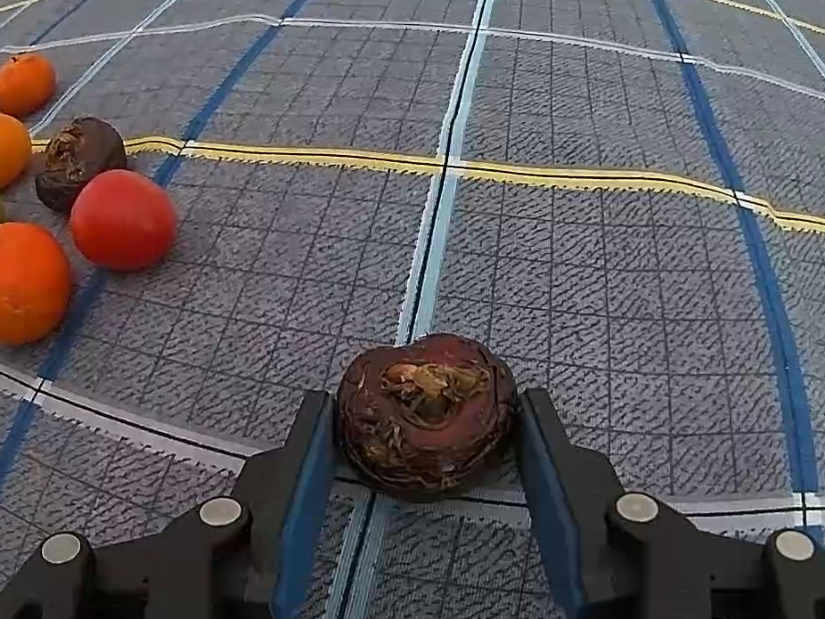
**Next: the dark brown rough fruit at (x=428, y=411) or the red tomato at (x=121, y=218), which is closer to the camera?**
the dark brown rough fruit

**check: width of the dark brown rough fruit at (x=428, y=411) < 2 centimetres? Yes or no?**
no

